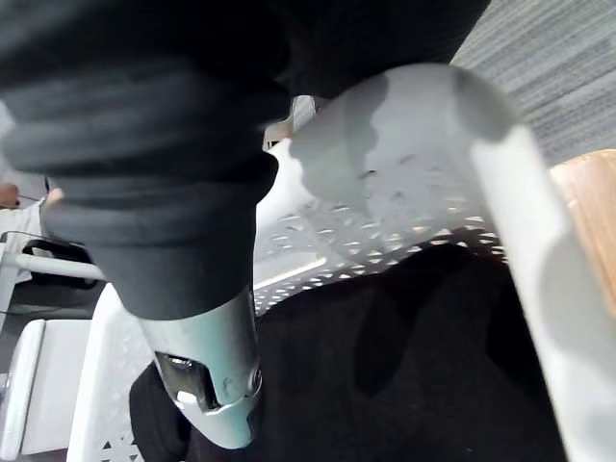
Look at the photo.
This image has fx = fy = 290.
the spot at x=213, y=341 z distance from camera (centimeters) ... 6.5
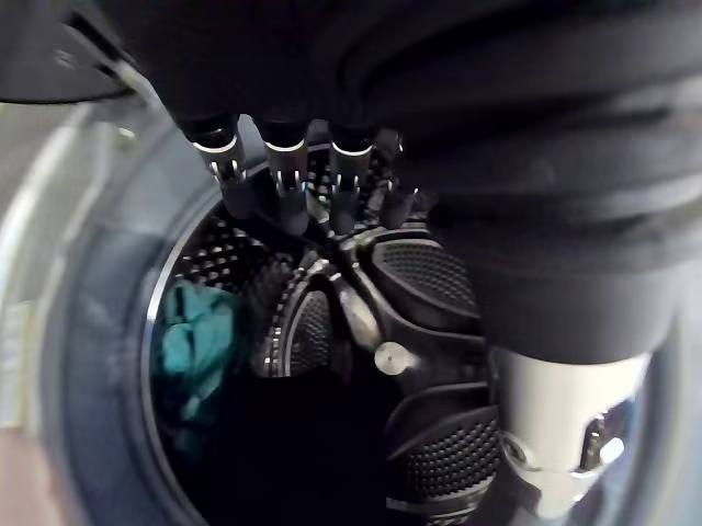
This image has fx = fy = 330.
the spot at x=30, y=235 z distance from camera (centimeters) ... 26.1
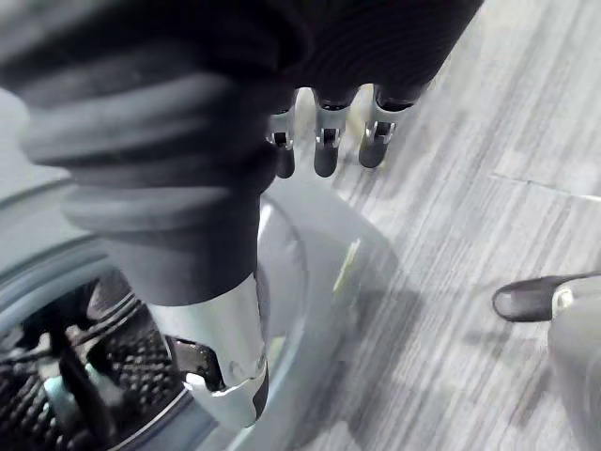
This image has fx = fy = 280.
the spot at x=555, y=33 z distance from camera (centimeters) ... 54.1
